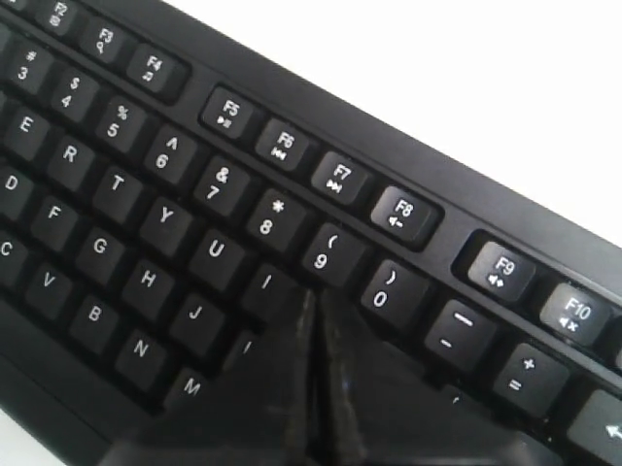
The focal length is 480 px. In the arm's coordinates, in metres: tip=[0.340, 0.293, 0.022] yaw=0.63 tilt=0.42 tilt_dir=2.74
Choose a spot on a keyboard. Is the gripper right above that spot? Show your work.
Keyboard: pixel (187, 183)
Where the gripper would land: (325, 335)
Offset right in the image ≈ -0.044 m
Offset up in the image ≈ 0.042 m
Image right, in the arm's axes = (cos(yaw), sin(yaw)) = (cos(0.63), sin(0.63)) = (0.808, 0.589)
Image up, in the arm's axes = (-sin(yaw), cos(yaw)) = (-0.589, 0.808)
Move = offset right × image right + offset up × image up = -0.044 × (0.808, 0.589) + 0.042 × (-0.589, 0.808) = (-0.060, 0.008) m
New position = tip + move = (0.340, 0.293) + (-0.060, 0.008) = (0.280, 0.301) m
Distance to move = √((-0.060)² + 0.008²) = 0.061 m
Lined up (within 0.02 m)? 0.061 ≥ 0.02, so no
